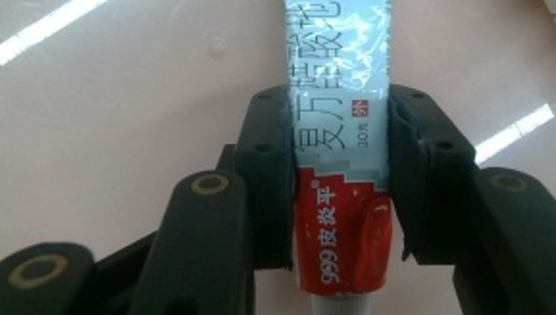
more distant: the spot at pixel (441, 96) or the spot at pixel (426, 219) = spot at pixel (441, 96)
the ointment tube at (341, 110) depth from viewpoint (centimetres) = 9
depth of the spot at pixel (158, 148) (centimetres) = 11
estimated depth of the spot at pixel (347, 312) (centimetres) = 10
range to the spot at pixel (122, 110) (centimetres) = 11
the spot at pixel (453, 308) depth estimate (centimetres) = 11
